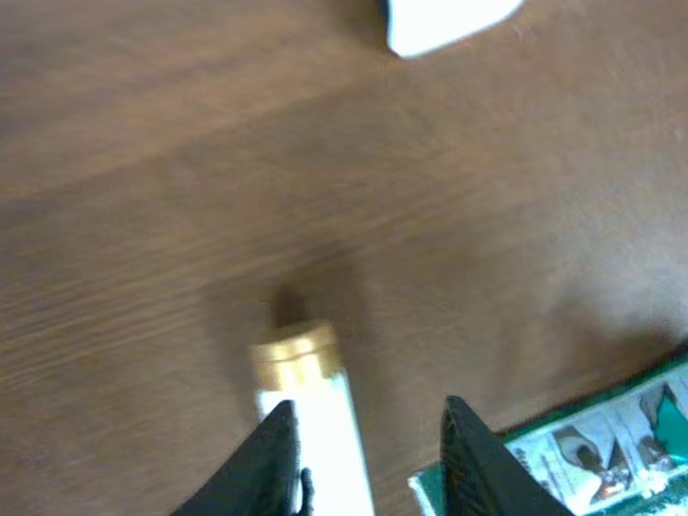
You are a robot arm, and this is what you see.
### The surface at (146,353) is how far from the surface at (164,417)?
Roughly 4 cm in a straight line.

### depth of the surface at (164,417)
Its depth is about 29 cm.

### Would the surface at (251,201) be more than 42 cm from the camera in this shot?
No

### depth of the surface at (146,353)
Roughly 29 cm.

